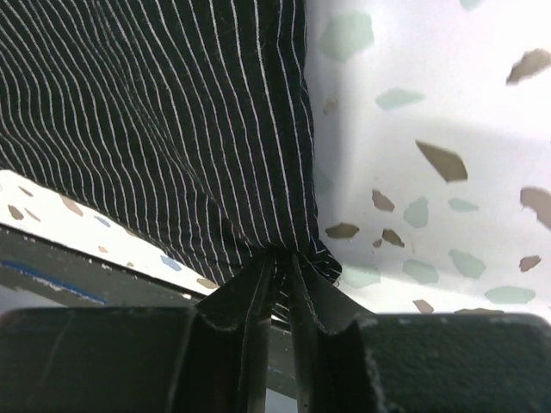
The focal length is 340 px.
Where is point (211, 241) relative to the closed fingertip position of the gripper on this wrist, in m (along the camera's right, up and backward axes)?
(-0.031, 0.004, -0.007)

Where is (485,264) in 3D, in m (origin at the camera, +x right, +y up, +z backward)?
(0.072, -0.019, -0.119)

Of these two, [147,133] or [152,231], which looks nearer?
[147,133]

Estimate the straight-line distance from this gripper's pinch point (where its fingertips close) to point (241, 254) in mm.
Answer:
17

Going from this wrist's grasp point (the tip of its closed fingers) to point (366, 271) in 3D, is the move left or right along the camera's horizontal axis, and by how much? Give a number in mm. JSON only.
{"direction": "right", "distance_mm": 37}

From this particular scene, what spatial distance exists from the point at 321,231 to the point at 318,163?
0.110 feet

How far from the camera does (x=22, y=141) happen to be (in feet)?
0.53

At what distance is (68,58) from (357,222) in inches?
4.78

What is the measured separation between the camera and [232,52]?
0.10m

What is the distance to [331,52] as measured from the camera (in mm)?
88

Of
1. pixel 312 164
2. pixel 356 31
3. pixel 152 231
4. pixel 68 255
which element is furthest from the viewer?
pixel 68 255

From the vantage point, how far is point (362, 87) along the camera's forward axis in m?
0.09

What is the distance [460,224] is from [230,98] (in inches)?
3.34

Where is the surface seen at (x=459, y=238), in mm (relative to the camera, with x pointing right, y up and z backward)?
(60, -9, -115)

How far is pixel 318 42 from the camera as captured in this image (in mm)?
87

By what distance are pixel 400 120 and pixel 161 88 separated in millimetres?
78

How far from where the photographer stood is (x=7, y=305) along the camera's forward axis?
0.44m

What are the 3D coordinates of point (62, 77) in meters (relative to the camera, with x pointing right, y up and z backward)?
(-0.084, 0.051, -0.128)

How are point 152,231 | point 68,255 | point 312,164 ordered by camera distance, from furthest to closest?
point 68,255 → point 152,231 → point 312,164

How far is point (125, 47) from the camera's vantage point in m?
0.11

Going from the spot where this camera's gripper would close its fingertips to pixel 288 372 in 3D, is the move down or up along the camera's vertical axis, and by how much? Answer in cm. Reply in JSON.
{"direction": "down", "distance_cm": 10.0}

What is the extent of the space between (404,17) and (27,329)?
8.9 cm

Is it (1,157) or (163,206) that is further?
(1,157)

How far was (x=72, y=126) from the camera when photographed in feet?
0.47

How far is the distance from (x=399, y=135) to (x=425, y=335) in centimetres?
7.5

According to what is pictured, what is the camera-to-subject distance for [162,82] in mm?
111
